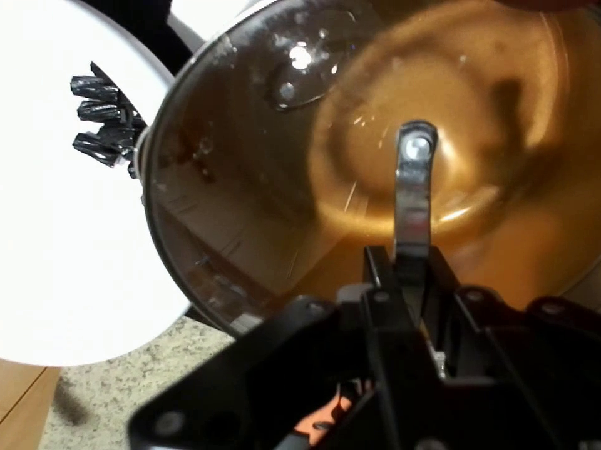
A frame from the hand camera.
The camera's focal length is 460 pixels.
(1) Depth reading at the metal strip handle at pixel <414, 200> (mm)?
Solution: 160 millimetres
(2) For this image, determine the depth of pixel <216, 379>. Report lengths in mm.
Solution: 95 millimetres
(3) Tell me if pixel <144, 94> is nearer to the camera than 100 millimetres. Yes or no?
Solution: no
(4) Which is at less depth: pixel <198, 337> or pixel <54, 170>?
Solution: pixel <54, 170>
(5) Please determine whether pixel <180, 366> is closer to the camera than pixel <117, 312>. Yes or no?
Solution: no
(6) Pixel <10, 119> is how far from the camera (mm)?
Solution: 397 millimetres
